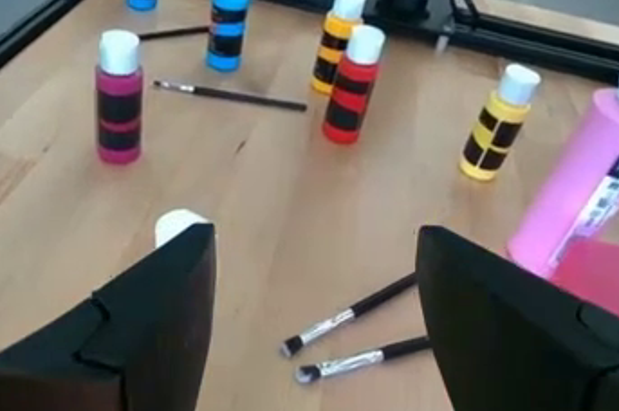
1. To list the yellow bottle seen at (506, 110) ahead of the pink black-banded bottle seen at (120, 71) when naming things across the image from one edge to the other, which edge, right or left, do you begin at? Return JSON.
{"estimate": "right"}
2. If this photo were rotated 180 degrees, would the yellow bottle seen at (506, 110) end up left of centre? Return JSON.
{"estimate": "yes"}
